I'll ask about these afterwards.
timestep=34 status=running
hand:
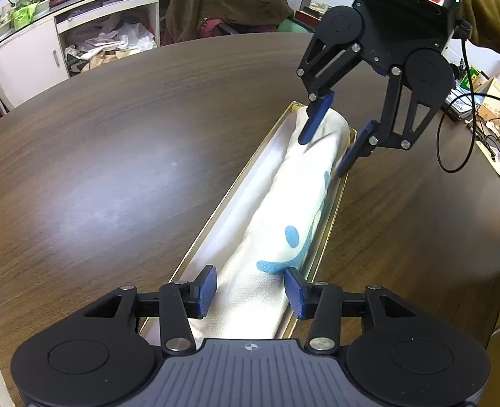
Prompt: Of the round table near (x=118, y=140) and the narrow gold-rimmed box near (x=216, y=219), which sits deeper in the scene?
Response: the round table

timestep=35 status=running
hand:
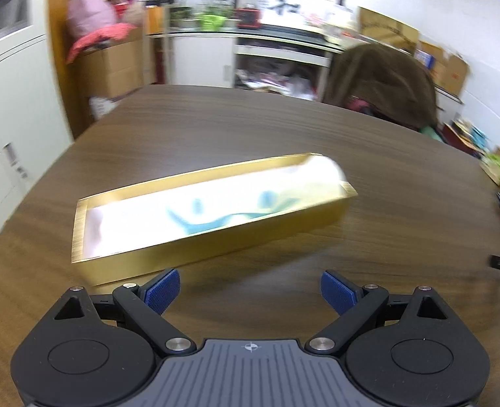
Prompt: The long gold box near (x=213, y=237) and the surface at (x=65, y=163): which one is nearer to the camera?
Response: the long gold box near (x=213, y=237)

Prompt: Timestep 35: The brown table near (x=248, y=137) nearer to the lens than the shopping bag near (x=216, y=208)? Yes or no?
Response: no

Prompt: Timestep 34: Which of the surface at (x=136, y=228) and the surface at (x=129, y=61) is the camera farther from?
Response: the surface at (x=129, y=61)

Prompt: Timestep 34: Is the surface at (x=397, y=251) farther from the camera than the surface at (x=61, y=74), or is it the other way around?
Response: the surface at (x=61, y=74)

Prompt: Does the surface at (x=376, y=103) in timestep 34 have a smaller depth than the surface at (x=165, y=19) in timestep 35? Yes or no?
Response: yes

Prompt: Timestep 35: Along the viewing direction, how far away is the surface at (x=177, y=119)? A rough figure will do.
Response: 19 inches

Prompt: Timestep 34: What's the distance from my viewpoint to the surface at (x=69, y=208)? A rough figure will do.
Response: 9 inches

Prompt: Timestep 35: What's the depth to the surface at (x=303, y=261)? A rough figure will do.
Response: 10 inches

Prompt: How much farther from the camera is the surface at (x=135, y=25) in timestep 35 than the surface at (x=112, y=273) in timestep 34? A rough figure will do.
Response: 41 inches

